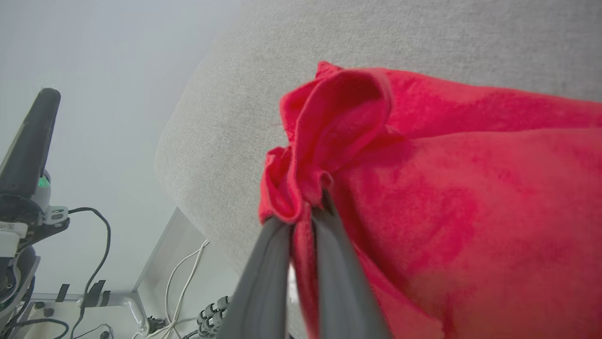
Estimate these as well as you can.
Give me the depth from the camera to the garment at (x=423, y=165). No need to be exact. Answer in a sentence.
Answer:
It's 129 mm away.
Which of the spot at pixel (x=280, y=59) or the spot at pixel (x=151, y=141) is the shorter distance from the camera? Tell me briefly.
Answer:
the spot at pixel (x=280, y=59)
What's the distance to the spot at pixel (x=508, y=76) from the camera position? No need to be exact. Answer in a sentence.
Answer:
It's roughly 133 mm from the lens.
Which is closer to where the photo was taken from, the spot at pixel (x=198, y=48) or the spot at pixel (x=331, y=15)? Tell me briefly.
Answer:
The spot at pixel (x=331, y=15), I think.
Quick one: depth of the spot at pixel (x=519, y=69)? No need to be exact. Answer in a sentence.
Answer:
The depth is 131 mm.
